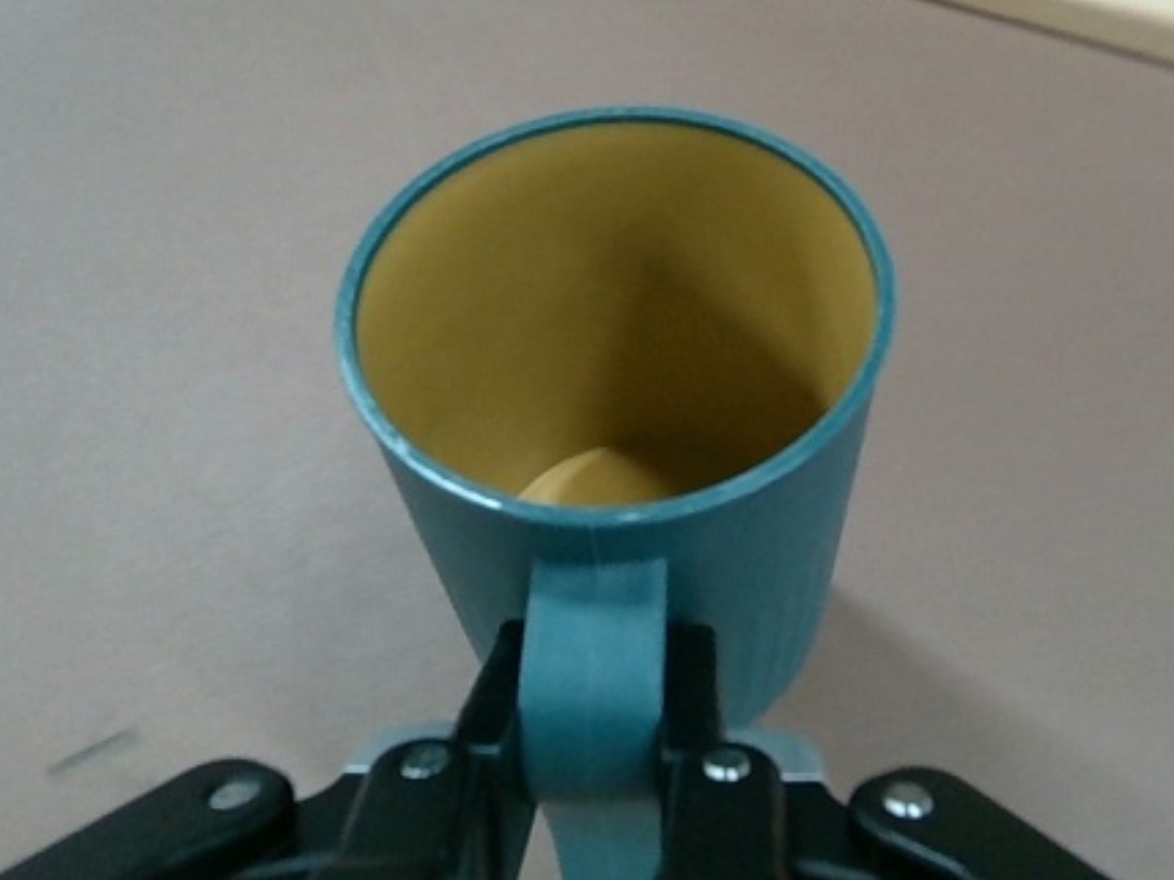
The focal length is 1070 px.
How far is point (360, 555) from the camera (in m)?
0.270
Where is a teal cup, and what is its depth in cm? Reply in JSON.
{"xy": [615, 322], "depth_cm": 21.0}
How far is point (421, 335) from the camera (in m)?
0.182
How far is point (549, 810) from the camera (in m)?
0.137
